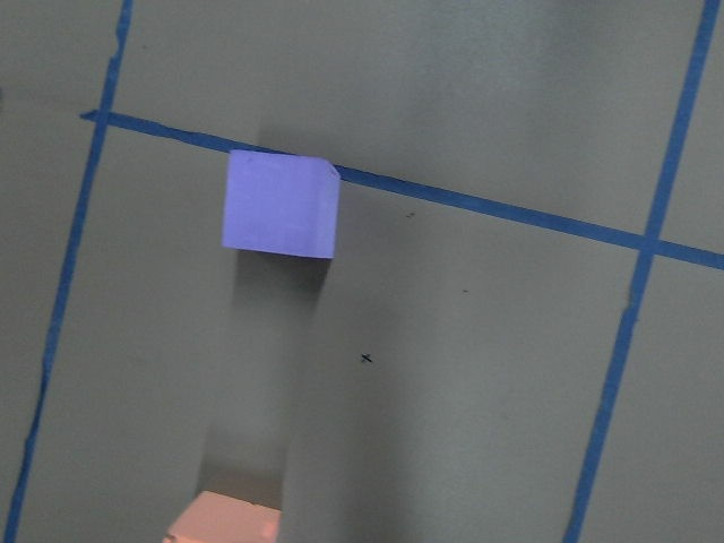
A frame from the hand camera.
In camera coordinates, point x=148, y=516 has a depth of 15.4 inches.
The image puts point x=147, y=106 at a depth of 15.3 inches.
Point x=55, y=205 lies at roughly 15.6 inches from the camera.
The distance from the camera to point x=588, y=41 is 14.0 inches.
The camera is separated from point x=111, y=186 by 15.4 inches.
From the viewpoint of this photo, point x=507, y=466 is 14.3 inches away.
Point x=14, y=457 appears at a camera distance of 15.8 inches.
